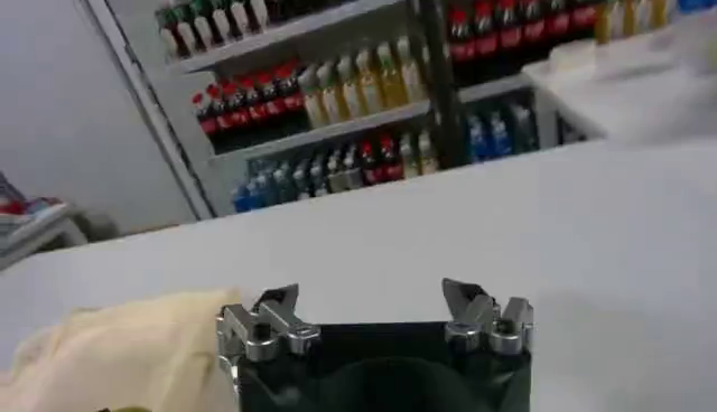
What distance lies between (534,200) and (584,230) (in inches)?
3.08

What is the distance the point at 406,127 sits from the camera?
58.53 inches

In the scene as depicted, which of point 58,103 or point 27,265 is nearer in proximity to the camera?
point 27,265

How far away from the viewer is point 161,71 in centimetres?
131.1

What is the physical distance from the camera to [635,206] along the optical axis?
383mm

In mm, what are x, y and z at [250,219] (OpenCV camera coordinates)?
(-195, 12, 642)

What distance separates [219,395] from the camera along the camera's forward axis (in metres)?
0.321

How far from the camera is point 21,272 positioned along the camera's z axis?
0.752 m

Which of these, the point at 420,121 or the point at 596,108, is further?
the point at 420,121

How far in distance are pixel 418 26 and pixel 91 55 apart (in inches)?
72.38

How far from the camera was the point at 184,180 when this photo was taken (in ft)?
7.336

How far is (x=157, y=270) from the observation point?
579 millimetres

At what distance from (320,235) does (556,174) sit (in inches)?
12.82

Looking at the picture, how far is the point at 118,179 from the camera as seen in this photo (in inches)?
90.98

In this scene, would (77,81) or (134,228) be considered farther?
(134,228)

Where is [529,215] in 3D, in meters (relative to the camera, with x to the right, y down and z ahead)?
(0.191, 0.003, 0.424)

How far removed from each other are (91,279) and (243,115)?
0.890 metres
